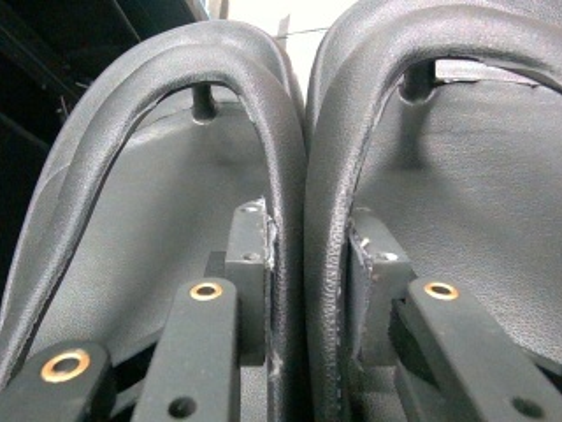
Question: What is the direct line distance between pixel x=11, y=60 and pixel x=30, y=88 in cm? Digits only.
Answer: 9.2

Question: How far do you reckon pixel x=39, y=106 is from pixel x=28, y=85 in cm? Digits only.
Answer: 6.8

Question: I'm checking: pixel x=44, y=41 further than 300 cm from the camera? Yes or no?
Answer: no

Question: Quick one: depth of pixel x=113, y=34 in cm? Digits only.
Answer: 112.6

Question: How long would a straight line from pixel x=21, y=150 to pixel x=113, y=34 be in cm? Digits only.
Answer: 45.7

